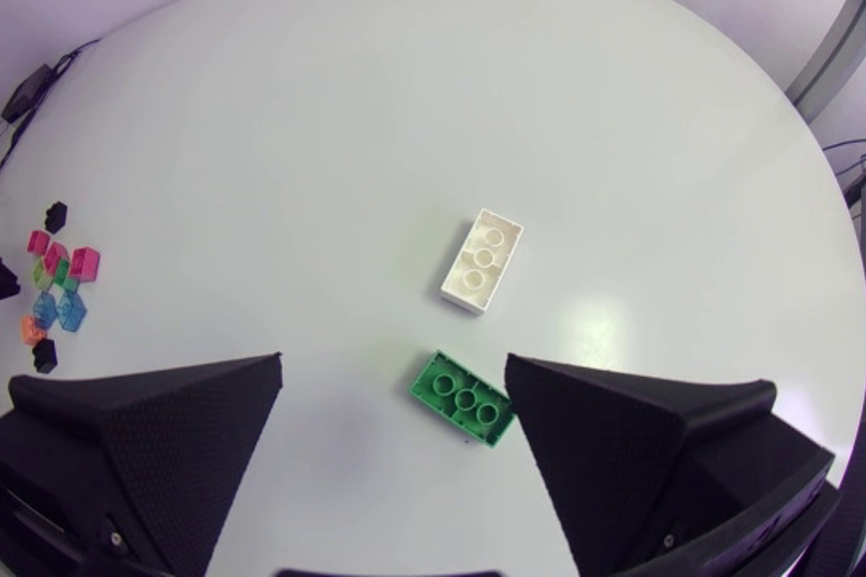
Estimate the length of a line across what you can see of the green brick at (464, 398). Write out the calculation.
Actual span ≈ 3.1 cm
Edges: (450, 420), (479, 377)
Span in pixels = sqrt((479 - 450)^2 + (420 - 377)^2) = 52 px
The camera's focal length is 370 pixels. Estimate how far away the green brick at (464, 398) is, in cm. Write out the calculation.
Depth = focal length * actual span / span in pixels = 370 * 3.1 / 52 = 22.1 cm
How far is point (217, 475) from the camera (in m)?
0.07
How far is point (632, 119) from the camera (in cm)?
27.7
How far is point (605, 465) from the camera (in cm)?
6.0
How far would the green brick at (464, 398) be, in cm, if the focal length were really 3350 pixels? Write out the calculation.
Depth = focal length * actual span / span in pixels = 3350 * 3.1 / 52 = 199.7 cm
